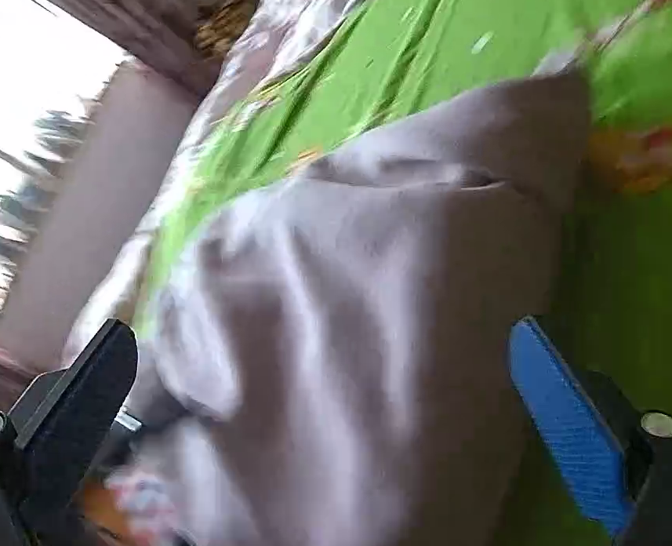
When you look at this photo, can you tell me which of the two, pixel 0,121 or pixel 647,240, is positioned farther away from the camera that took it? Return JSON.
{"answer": "pixel 0,121"}
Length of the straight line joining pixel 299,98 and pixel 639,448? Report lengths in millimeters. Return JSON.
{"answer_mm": 614}
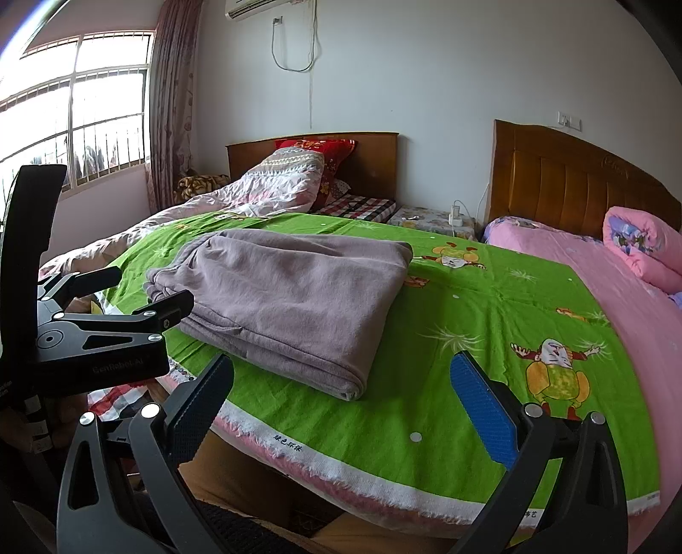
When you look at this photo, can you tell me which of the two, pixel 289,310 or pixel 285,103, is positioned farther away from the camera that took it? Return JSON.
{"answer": "pixel 285,103"}
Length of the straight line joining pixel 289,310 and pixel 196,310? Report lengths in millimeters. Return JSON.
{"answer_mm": 105}
